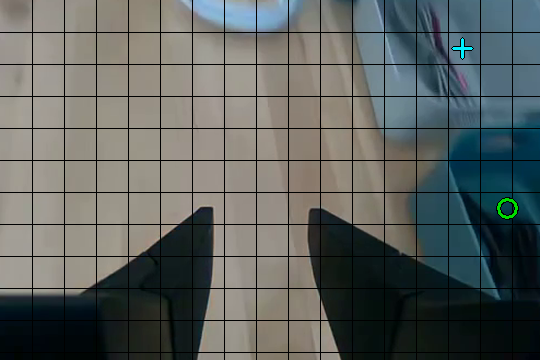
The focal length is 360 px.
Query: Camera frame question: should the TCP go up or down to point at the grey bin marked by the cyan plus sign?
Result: up
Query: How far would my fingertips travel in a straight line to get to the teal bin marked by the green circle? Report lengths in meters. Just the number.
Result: 0.310
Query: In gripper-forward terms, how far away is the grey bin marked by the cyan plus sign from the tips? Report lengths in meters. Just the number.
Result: 0.318
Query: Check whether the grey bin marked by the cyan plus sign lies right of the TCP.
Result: Yep
